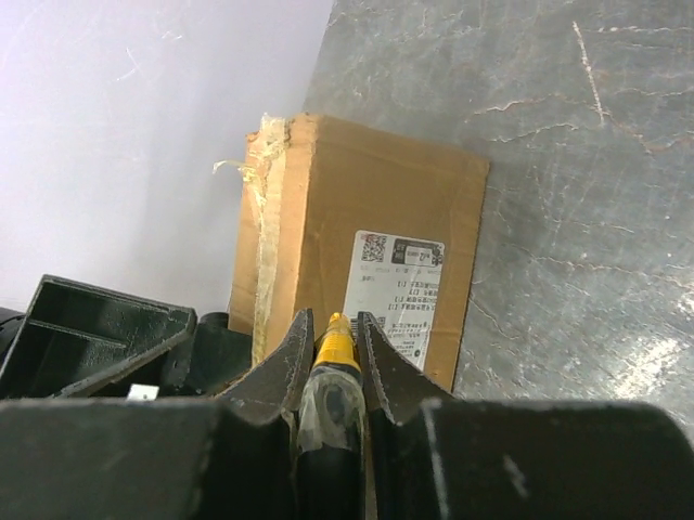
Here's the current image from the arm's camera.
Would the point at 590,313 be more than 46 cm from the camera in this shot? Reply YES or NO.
NO.

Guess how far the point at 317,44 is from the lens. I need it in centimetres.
58.6 cm.

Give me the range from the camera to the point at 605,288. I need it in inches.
8.5 in.

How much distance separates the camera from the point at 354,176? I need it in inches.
9.1 in.

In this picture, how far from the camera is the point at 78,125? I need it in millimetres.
543 mm.

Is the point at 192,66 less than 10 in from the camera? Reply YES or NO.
NO.

